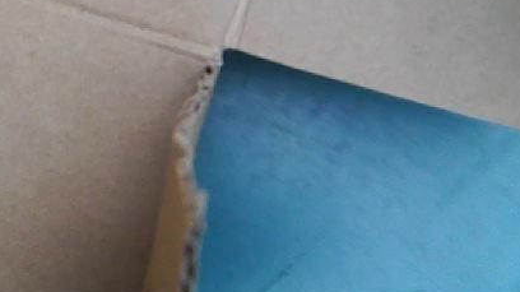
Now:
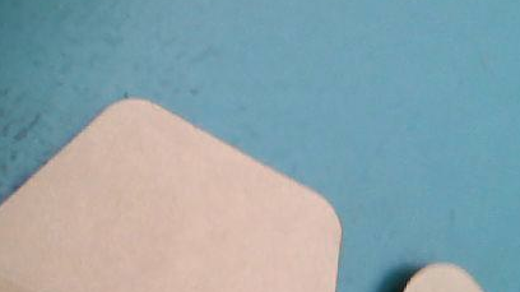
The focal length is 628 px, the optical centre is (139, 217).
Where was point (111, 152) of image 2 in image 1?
out of view
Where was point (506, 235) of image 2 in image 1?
out of view
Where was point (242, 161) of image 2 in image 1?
out of view
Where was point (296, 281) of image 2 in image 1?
out of view
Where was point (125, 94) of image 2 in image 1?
out of view
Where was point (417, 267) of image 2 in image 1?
out of view
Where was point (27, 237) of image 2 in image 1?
out of view
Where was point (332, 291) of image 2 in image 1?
out of view
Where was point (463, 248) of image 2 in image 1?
out of view
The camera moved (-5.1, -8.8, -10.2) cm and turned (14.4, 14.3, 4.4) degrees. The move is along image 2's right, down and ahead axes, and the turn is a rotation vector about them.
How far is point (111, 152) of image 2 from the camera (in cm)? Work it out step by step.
Same point in image 1: out of view, so can't triangulate
Estimated depth: about 27.5 cm
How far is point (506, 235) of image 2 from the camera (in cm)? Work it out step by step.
Same point in image 1: out of view, so can't triangulate
Estimated depth: about 31.4 cm
